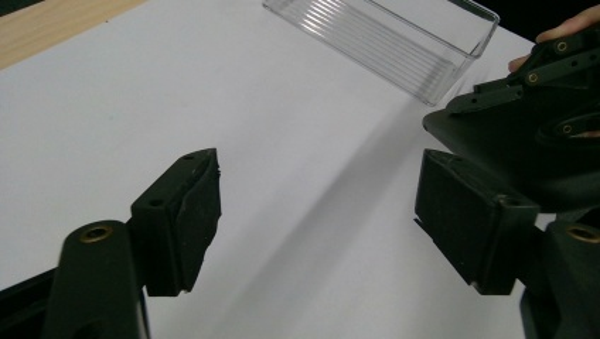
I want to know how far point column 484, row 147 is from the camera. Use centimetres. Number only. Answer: 17.7
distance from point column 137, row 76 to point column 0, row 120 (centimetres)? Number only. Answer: 11.4
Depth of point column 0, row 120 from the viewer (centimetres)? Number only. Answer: 25.6
